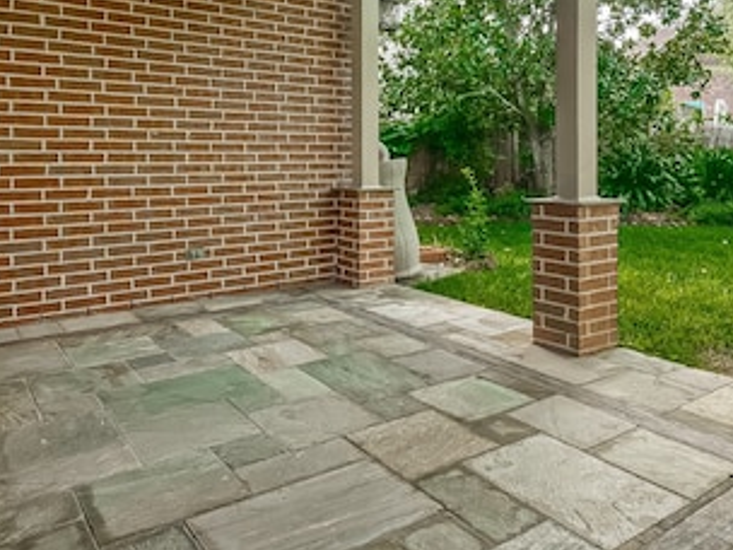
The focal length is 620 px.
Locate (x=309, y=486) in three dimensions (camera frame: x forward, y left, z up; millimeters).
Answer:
(2055, 155, -630)

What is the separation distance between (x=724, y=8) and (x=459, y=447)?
951 cm

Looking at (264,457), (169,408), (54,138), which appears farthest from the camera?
(54,138)

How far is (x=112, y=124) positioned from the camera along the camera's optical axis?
4037 mm

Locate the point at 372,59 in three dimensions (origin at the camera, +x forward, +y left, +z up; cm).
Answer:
(473, -6, 171)

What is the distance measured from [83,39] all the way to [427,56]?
16.3 feet

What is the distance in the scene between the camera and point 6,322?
392 centimetres

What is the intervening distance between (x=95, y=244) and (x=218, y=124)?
1108 mm

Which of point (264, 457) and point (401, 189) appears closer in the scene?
point (264, 457)

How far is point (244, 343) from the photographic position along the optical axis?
11.5 feet

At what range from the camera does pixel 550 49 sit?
7.46 m

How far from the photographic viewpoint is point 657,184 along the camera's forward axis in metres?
8.54

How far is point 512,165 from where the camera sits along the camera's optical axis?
9.71 meters

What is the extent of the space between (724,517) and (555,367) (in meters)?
1.24

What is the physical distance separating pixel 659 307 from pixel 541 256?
4.23ft

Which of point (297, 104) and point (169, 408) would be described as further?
point (297, 104)

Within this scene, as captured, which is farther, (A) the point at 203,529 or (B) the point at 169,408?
(B) the point at 169,408

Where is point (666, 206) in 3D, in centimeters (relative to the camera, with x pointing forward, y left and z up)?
(851, -440, 100)

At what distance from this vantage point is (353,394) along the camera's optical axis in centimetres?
276

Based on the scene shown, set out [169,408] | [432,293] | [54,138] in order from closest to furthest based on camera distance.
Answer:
[169,408] → [54,138] → [432,293]

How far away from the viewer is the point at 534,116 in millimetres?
8322

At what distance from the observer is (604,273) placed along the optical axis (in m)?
3.12

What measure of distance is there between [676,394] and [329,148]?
3.22 metres
